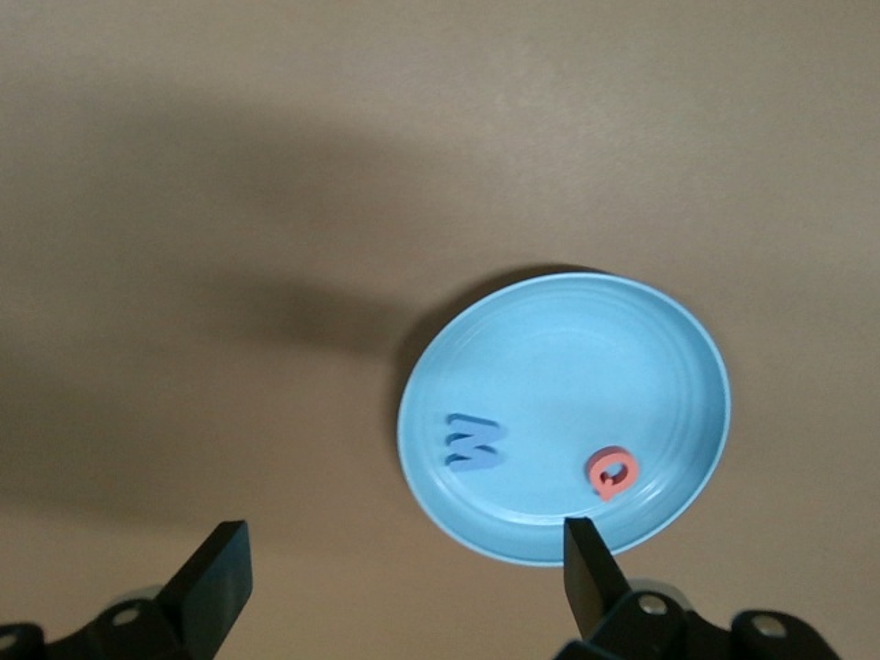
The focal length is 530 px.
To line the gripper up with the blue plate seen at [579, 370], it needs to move 9.5 centimetres to the right.
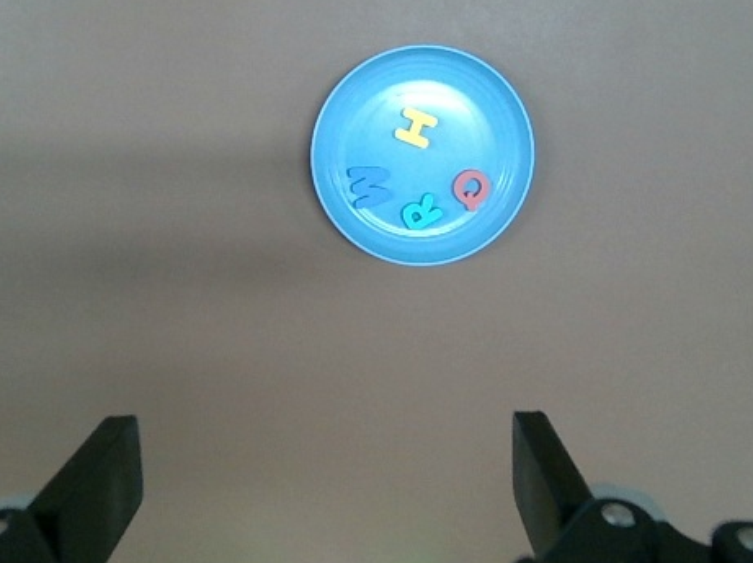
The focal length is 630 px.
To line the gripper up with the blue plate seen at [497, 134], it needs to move 13.0 centimetres to the right.
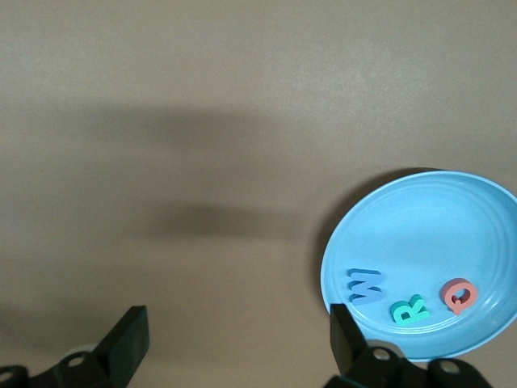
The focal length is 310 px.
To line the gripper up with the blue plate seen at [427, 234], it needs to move 17.2 centimetres to the right.
